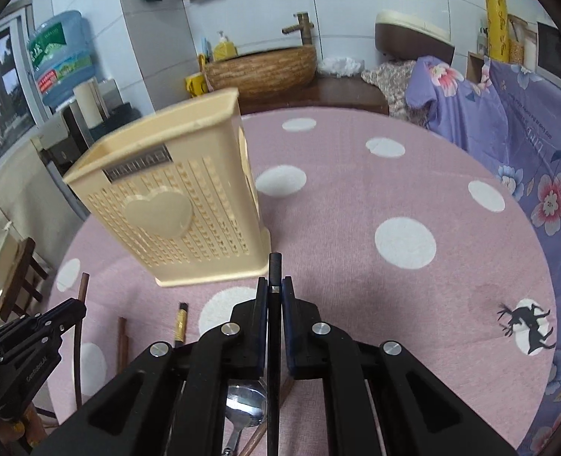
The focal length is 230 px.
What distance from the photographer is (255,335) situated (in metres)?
0.07

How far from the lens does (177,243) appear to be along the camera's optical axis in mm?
178

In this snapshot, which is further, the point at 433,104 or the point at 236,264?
the point at 433,104

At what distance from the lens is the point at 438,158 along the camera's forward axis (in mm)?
308

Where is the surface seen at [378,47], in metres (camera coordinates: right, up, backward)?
(0.362, 0.649, -0.590)

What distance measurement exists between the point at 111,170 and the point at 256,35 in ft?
3.33

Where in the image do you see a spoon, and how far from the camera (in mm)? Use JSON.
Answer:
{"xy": [245, 403], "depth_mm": 120}

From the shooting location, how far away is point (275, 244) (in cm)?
24.3

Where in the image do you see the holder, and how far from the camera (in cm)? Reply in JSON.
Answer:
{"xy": [172, 208], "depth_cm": 14.7}

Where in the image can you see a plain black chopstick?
(275, 268)

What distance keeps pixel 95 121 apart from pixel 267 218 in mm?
729

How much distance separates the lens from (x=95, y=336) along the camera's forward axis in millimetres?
184

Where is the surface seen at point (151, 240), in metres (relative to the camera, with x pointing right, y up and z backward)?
(-0.108, -0.011, -0.172)

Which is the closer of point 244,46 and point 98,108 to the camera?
point 98,108

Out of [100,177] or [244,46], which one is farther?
[244,46]

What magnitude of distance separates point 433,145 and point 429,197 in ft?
0.53

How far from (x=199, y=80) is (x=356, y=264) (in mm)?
988

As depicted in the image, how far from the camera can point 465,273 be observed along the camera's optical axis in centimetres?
17.6

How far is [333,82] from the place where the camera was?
2.252ft

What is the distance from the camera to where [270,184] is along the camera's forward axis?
1.031 feet
